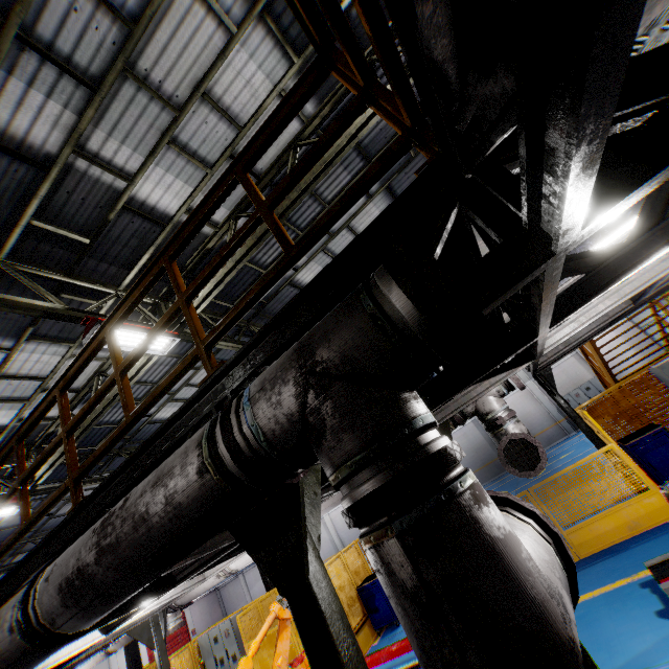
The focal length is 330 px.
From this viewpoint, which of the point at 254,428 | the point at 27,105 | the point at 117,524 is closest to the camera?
the point at 254,428

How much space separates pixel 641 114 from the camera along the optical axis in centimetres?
138

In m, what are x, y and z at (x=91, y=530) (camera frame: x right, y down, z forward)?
(-1.43, 1.16, 1.97)

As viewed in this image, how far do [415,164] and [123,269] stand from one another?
24.5 ft

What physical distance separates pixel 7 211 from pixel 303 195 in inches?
186

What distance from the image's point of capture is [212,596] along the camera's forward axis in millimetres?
33625

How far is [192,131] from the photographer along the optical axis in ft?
18.5

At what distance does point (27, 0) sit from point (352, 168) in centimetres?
569

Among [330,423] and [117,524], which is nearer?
[330,423]

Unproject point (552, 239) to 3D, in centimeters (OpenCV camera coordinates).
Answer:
(96, -42, 148)

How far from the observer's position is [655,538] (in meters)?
6.03

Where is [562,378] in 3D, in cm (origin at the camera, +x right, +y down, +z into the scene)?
(1541, 300, 2256)

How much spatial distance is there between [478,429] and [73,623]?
26.2 meters

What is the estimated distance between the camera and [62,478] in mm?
12461

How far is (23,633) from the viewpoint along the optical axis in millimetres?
2078

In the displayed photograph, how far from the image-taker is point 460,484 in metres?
1.10

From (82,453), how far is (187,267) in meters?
8.92

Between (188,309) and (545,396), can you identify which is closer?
(188,309)

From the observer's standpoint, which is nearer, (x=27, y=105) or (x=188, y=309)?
(x=188, y=309)

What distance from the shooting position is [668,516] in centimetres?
636

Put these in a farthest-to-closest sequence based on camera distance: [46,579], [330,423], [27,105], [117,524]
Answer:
[27,105] > [46,579] > [117,524] > [330,423]

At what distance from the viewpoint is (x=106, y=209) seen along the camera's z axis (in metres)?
5.93

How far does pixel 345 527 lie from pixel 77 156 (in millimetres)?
30577
